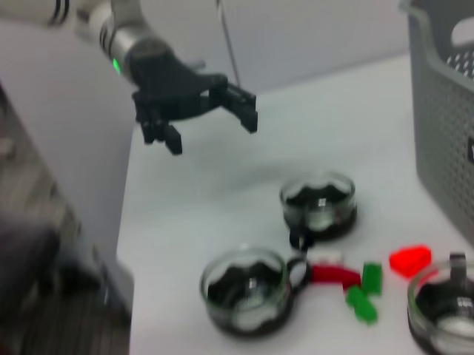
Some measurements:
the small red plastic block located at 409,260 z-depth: 16 inches.
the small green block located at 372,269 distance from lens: 16 inches.
